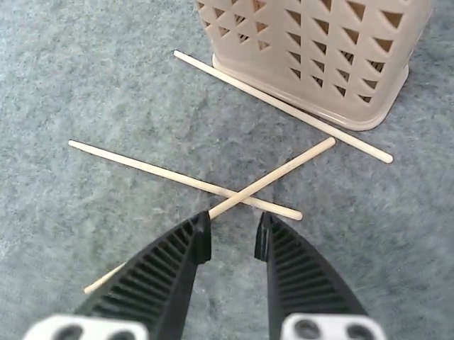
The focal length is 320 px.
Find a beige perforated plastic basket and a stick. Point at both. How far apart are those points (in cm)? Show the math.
Beige perforated plastic basket: pixel (331, 57), depth ≈ 16.3 cm
Stick: pixel (366, 148), depth ≈ 20.4 cm
Gap in the image plane ≈ 5.6 cm
Depth gap = 20.4 - 16.3 = 4.1 cm
Straight-line distance = sqrt(gap in the image plane^2 + depth gap^2) = sqrt(5.6^2 + 4.1^2) = 6.9 cm
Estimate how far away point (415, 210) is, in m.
0.192
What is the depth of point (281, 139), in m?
0.225
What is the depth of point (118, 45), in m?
0.300
